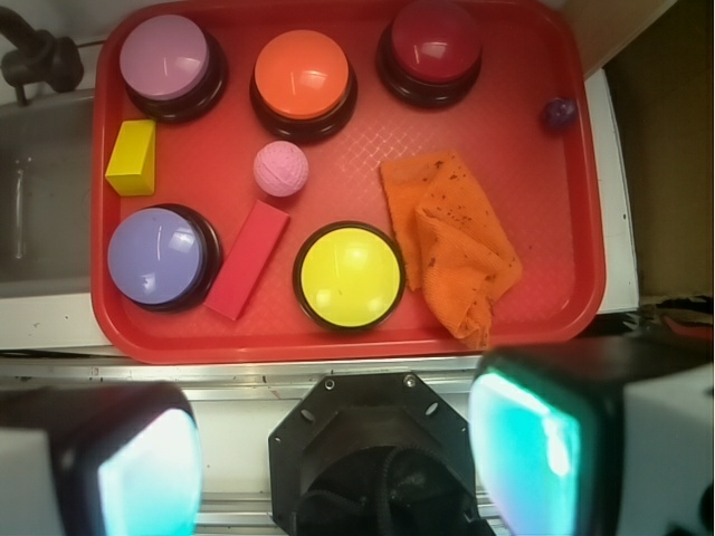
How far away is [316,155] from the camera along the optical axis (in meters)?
0.295

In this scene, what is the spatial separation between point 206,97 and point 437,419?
30.5cm

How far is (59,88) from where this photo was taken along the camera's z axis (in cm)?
29.2

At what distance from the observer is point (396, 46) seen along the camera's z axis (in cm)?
27.0

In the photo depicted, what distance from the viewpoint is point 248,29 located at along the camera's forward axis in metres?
0.301

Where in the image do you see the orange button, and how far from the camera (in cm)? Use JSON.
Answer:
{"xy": [301, 73], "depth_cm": 26.3}

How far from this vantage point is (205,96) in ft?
0.932

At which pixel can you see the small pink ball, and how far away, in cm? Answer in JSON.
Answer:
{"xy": [280, 170], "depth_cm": 25.9}

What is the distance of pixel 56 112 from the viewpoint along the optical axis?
29.5 centimetres

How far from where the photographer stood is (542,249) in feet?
0.973

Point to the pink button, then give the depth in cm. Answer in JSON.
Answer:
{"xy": [165, 57], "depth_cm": 26.7}

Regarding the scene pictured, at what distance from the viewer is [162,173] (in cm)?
29.1

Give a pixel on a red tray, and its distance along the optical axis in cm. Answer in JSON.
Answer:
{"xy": [580, 223], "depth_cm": 29.4}

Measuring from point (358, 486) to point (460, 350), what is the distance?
0.424ft

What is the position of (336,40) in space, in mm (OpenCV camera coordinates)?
(-2, -197, 303)

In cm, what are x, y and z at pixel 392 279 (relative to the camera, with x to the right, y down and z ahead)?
(3.8, 0.4, 26.2)

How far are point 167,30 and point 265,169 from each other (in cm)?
13.9

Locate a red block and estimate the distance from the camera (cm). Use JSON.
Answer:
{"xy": [247, 259], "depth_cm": 27.6}

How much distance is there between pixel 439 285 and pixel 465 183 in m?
0.080
